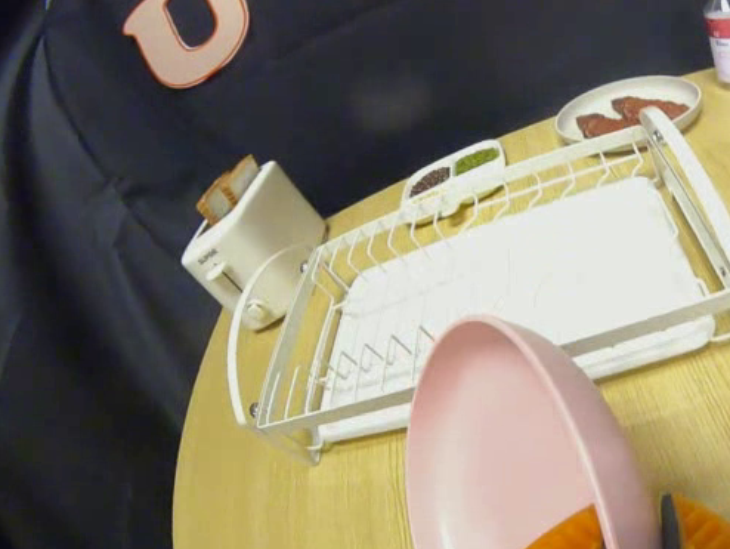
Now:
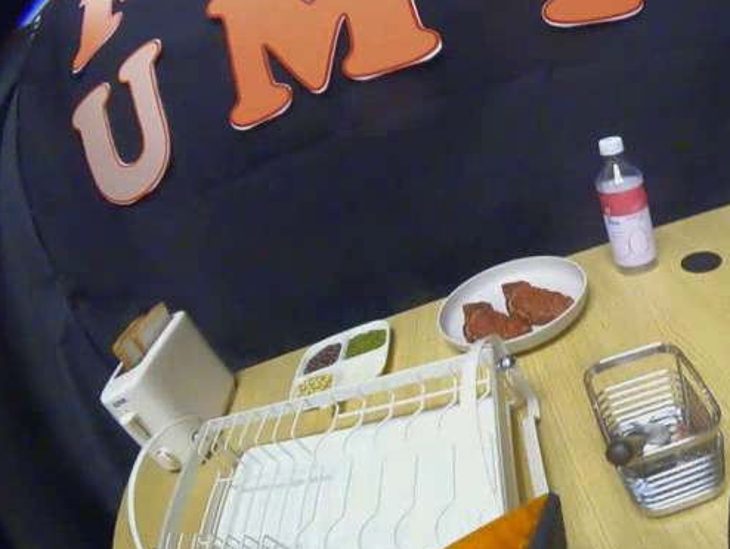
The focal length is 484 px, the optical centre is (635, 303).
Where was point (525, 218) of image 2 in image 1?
[622, 53]
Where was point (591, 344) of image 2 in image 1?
[712, 139]
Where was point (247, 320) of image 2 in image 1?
[335, 167]
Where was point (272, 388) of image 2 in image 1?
[373, 224]
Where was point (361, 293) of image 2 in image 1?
[451, 135]
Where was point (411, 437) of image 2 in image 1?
[552, 223]
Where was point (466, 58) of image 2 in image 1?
out of view
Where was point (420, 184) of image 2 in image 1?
[520, 24]
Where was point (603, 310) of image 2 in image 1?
[719, 121]
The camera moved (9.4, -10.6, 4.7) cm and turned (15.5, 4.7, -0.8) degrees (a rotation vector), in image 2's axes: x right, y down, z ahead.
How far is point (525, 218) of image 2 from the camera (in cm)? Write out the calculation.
Same point in image 1: (622, 53)
Lens distortion: too large to triangulate
Estimated depth ≈ 71.3 cm
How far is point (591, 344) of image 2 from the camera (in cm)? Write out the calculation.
Same point in image 1: (712, 139)
Lens distortion: too large to triangulate
Estimated depth ≈ 50.2 cm
